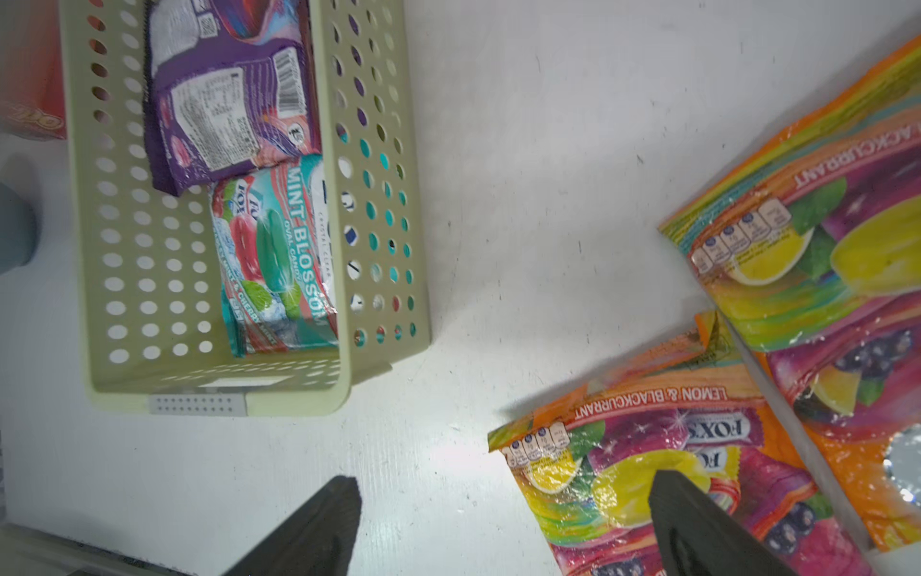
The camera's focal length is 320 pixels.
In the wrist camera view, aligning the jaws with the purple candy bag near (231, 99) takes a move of 166mm to the left and 104mm up.
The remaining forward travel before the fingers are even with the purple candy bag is 171mm.
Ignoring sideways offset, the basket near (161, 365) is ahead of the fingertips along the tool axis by 119mm.
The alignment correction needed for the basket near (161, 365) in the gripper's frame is 233mm to the left and 50mm down.
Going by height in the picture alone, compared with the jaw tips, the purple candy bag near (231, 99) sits higher.
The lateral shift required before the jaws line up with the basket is 233mm to the left.
